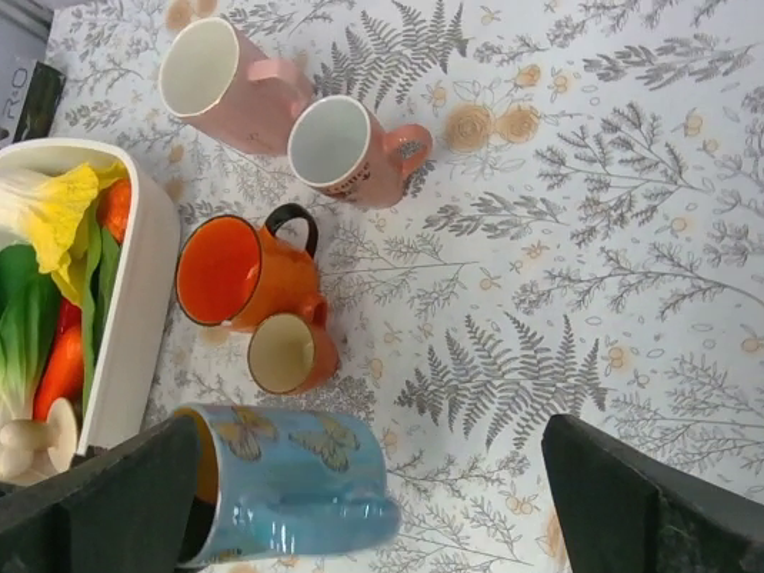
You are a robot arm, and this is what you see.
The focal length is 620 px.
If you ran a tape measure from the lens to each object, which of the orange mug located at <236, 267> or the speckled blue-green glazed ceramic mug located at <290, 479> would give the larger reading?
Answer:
the orange mug
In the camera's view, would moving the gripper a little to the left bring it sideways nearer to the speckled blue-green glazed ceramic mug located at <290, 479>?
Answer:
yes
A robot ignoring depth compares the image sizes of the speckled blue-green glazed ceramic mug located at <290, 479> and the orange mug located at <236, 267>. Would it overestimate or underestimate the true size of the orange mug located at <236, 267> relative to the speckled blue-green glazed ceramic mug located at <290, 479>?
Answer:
underestimate
